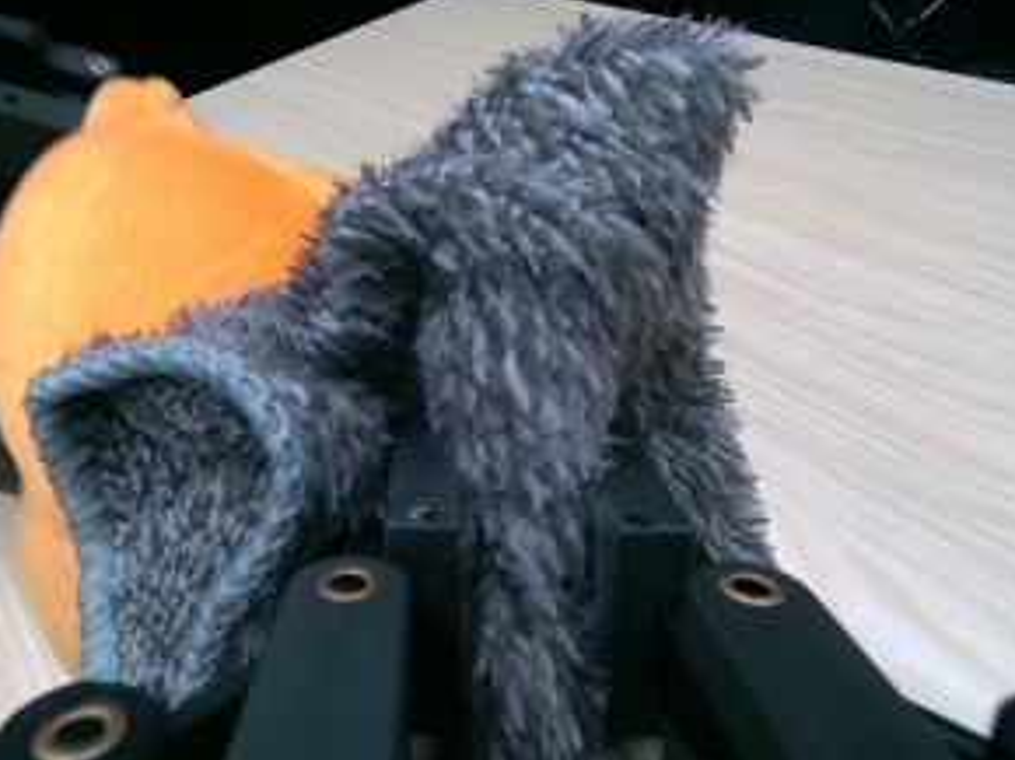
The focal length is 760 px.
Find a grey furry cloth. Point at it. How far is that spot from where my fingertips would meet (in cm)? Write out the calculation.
Where the fingertips would meet: pixel (489, 450), depth ≈ 11.2 cm
Grey furry cloth: pixel (488, 302), depth ≈ 7.9 cm
Ahead = object depth - fingertip depth = 7.9 - 11.2 = -3.3 cm
Right of the fingertips ≈ -0.3 cm
Down from the fingertips ≈ -1.7 cm
Distance = sqrt(ahead^2 + right^2 + down^2) = sqrt((-3.3)^2 + (-0.3)^2 + (-1.7)^2) = 3.7 cm
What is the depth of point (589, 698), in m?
0.075
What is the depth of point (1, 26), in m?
0.182
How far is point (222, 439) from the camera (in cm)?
8.8
